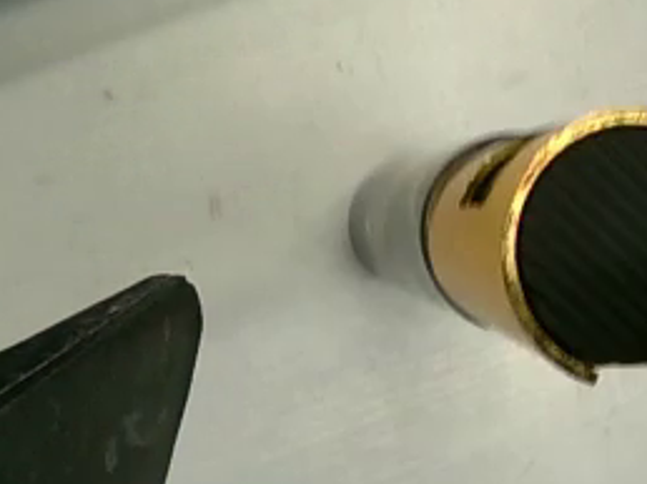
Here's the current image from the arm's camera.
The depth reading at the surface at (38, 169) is 30 cm.
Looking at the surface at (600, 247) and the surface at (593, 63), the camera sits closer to the surface at (600, 247).
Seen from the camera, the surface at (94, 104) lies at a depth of 30 cm.
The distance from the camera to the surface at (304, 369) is 31 cm.
